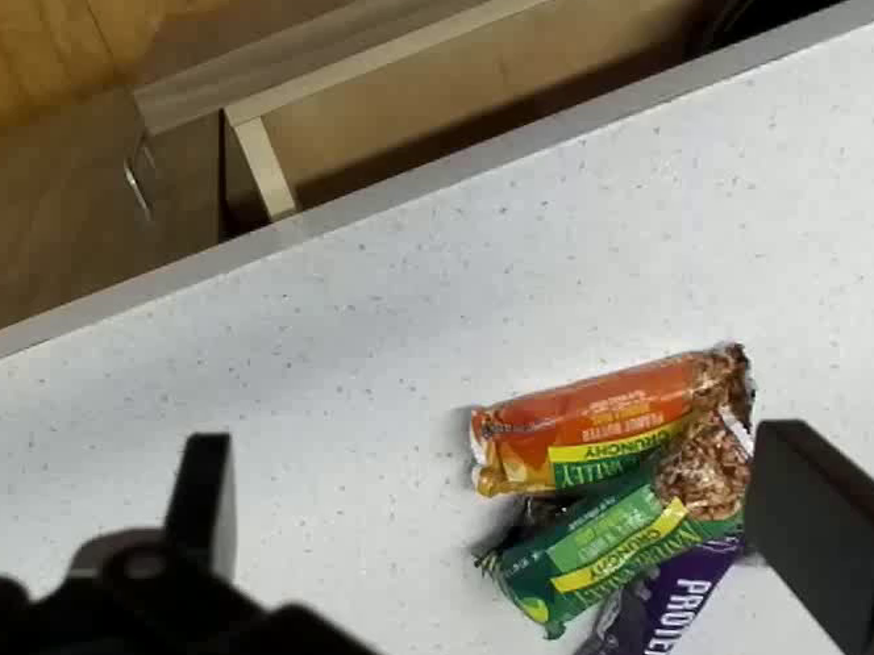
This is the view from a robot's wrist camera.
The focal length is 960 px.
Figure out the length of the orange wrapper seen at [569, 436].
The longest visible dimension of the orange wrapper seen at [569, 436] is 120 millimeters.
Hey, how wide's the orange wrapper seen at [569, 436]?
The breadth of the orange wrapper seen at [569, 436] is about 42 millimeters.
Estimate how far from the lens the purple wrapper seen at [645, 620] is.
From the lens, the purple wrapper seen at [645, 620] is about 452 millimeters away.
